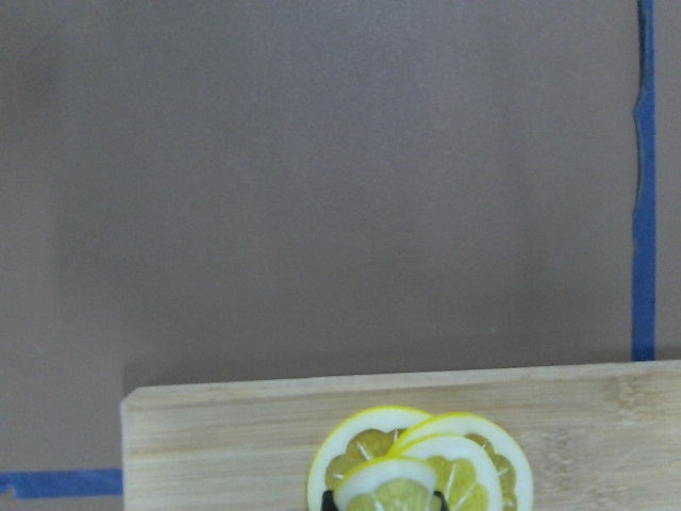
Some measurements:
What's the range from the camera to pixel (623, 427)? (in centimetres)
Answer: 18.4
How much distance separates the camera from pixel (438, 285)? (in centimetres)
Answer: 19.8
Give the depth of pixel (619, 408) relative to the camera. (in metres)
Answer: 0.184
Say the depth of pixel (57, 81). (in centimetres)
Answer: 18.7
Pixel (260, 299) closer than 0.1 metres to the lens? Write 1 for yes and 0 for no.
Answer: 0
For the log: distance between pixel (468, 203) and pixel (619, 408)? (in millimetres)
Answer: 96
